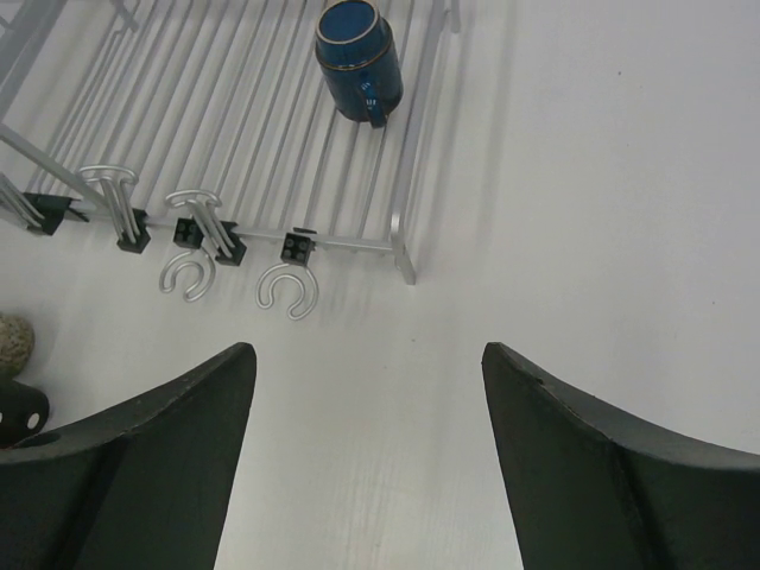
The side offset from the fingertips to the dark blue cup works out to 15 mm left.
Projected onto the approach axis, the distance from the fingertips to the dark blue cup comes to 287 mm.
